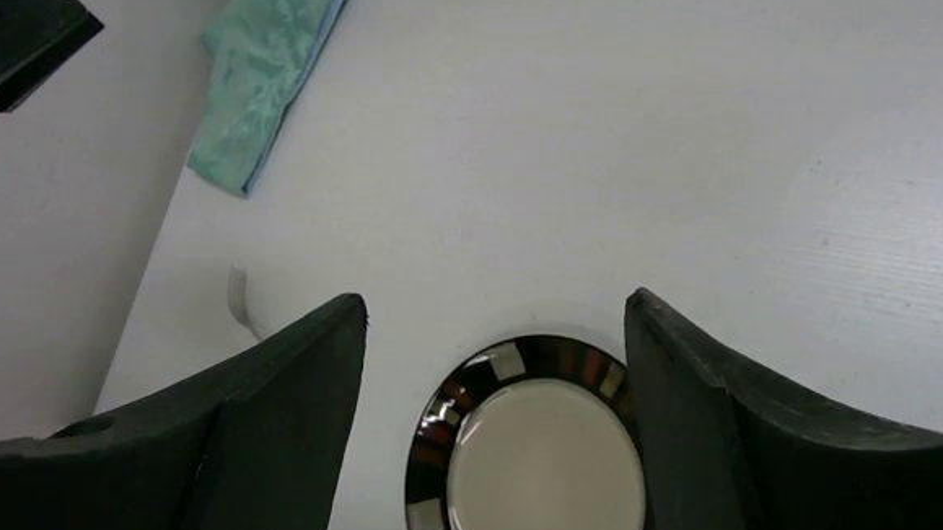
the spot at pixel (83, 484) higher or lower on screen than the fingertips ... lower
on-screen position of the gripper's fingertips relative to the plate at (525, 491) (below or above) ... above
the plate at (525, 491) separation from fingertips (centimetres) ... 37.1
